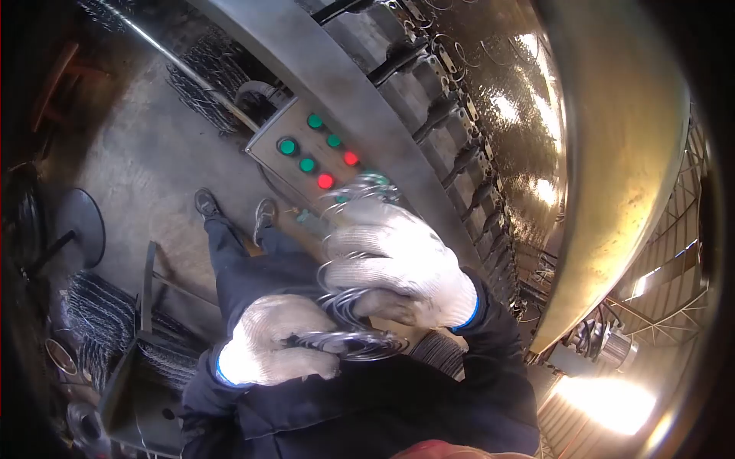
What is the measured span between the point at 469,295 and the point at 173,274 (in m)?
1.34

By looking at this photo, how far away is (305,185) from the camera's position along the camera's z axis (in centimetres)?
39.1

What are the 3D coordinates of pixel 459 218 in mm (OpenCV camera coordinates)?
(156, -18, 336)

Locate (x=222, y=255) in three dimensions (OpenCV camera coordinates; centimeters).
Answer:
(-45.1, 8.5, 69.1)

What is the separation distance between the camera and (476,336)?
0.28 metres

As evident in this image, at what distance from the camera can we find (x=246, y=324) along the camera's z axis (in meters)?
0.17

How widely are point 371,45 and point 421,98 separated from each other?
0.08 metres

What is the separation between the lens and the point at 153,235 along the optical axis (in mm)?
824

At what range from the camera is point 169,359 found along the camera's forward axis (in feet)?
1.81

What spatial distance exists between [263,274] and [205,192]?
2.033 feet

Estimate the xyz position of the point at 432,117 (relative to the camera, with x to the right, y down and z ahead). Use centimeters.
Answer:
(8.7, -13.2, 24.2)

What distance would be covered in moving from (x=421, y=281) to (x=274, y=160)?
300 mm

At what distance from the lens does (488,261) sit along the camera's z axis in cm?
45.8

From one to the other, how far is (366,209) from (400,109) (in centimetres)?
11.3

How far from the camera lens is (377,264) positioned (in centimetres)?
18.2

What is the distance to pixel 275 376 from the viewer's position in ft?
0.54

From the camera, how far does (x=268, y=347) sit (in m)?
0.17
